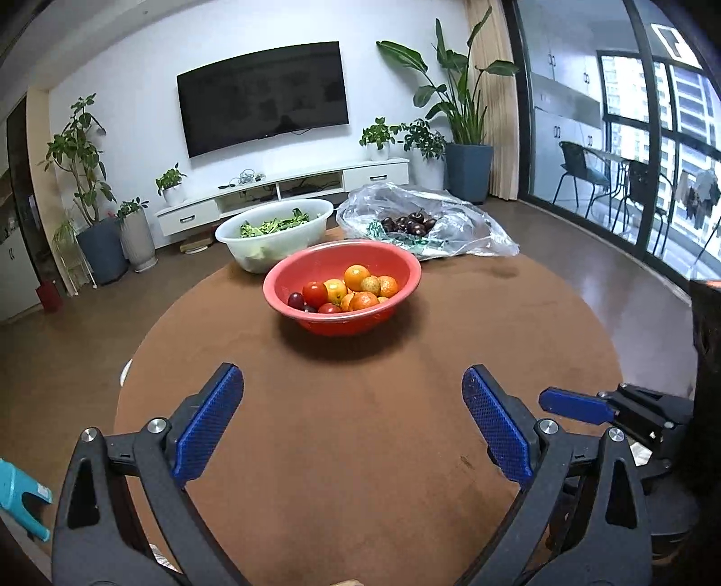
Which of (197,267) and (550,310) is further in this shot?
(197,267)

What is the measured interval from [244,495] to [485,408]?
0.206 m

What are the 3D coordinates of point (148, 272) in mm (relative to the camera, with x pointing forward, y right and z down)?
(1866, -1702, -138)

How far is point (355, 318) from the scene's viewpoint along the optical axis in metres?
0.272

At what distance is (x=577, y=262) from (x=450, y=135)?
61.79 inches

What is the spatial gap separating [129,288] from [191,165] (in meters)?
1.114

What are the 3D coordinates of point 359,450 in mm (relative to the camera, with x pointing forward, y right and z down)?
(206, 6, 135)

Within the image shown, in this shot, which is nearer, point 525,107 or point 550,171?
point 525,107

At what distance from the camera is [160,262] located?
2.010 metres

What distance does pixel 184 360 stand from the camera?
0.316 metres

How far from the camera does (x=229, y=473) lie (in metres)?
0.188

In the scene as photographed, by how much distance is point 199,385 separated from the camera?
0.279 metres

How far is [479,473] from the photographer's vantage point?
0.552ft

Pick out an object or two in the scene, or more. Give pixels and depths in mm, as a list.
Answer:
- table (360,450): 206 mm

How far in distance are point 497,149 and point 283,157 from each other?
1.942 metres

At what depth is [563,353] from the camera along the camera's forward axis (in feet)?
0.823

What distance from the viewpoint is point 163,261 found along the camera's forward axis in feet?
6.557

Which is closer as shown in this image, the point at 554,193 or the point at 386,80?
the point at 386,80
